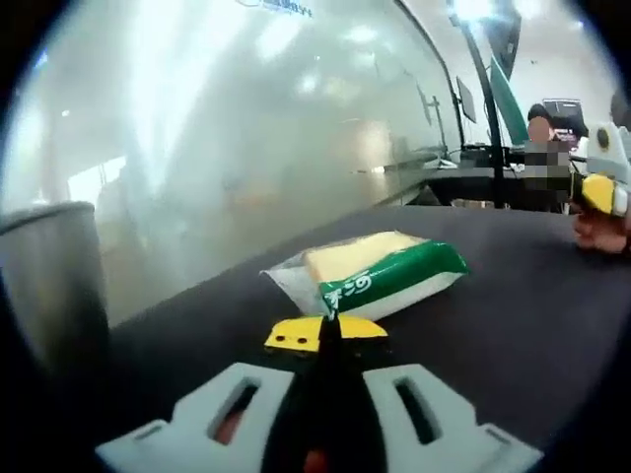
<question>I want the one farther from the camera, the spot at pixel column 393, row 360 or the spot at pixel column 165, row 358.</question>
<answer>spot at pixel column 165, row 358</answer>
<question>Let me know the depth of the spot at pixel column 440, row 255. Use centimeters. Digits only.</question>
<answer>13</answer>
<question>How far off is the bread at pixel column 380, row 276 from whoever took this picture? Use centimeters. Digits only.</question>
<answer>13</answer>
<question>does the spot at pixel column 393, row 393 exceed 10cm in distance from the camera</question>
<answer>no</answer>
